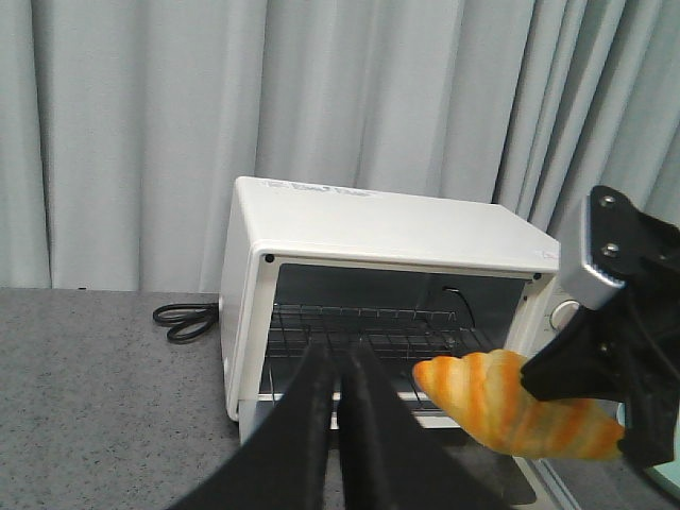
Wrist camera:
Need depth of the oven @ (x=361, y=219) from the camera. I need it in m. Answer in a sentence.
I'd estimate 0.536 m.
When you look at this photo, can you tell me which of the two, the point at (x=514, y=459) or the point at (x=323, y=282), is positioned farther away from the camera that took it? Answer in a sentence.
The point at (x=323, y=282) sits farther back.
